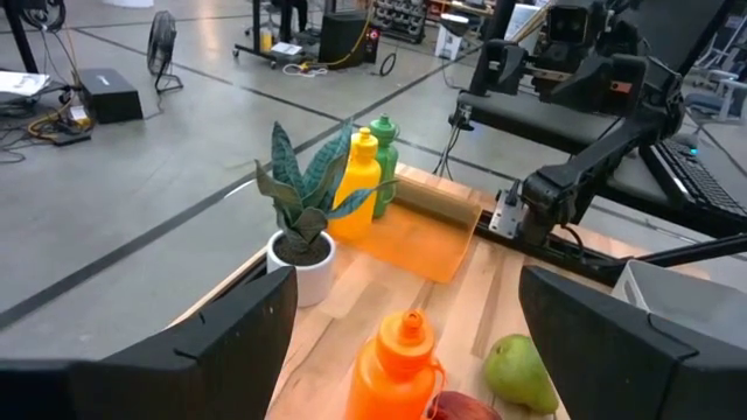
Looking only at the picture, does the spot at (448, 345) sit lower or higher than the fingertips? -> lower
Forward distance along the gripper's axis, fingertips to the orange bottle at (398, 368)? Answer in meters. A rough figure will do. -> 0.14 m
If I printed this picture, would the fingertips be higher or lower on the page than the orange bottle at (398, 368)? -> higher
